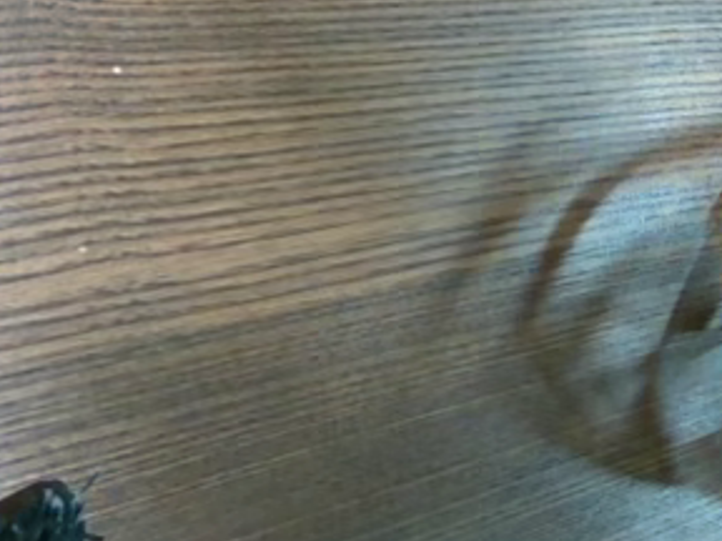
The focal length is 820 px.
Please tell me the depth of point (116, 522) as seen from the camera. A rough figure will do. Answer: around 16 cm
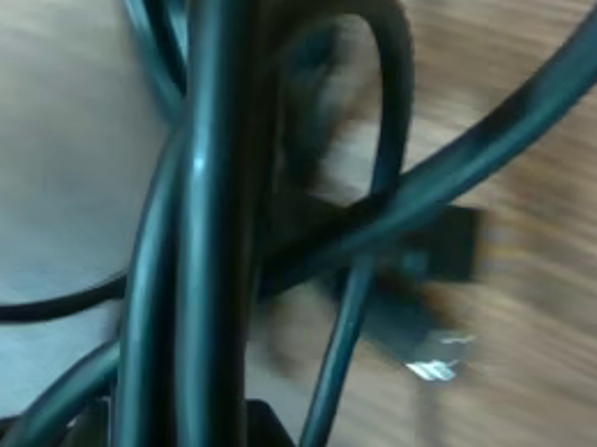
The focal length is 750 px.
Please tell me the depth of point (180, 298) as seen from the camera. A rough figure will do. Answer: around 7 cm
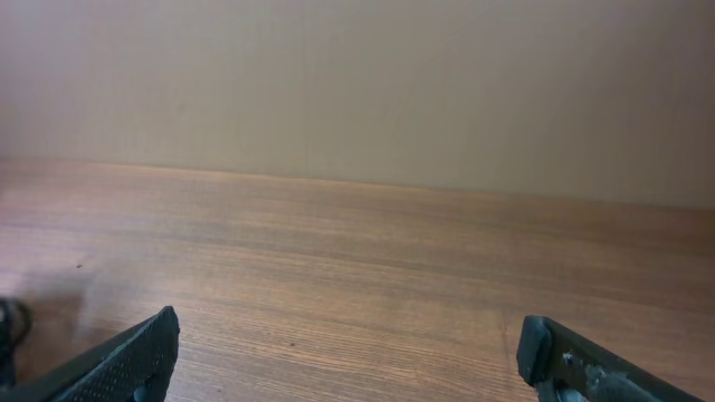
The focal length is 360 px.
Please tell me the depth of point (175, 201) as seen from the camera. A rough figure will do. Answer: around 57 cm
